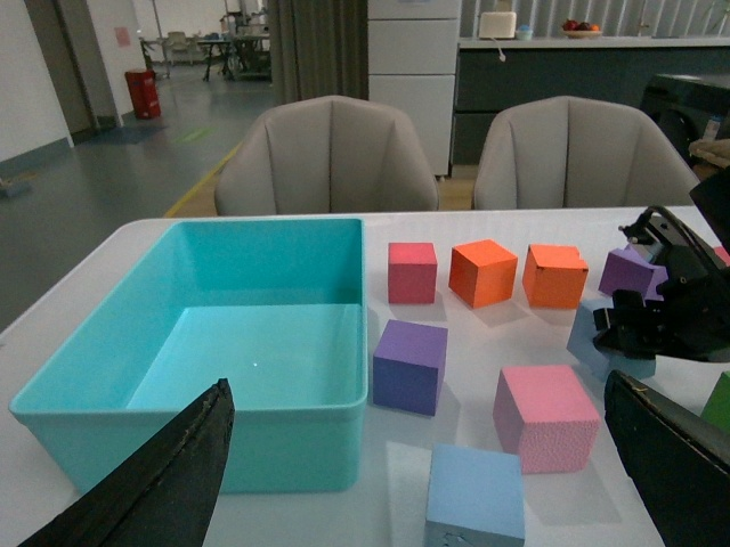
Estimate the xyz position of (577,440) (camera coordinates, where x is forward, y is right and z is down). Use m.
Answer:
(0.343, 0.162, 0.122)

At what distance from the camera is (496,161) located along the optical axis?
0.984 metres

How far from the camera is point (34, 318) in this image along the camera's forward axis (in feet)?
1.896

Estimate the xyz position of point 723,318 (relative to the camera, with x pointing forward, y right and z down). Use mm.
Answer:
(323, 257, 28)

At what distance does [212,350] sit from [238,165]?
0.551 meters

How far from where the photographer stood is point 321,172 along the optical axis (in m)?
1.026

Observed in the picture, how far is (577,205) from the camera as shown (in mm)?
1039

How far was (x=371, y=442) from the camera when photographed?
396mm

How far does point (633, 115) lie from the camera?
96.6 cm

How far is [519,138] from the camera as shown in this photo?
3.288 feet

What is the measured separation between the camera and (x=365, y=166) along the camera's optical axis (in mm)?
1008

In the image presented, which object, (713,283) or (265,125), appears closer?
(713,283)

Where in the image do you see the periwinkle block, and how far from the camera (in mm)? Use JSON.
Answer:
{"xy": [475, 495], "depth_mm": 283}

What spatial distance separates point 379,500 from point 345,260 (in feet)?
1.022

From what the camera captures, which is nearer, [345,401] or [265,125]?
[345,401]

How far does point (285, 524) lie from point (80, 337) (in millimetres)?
224

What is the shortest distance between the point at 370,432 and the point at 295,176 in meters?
0.729
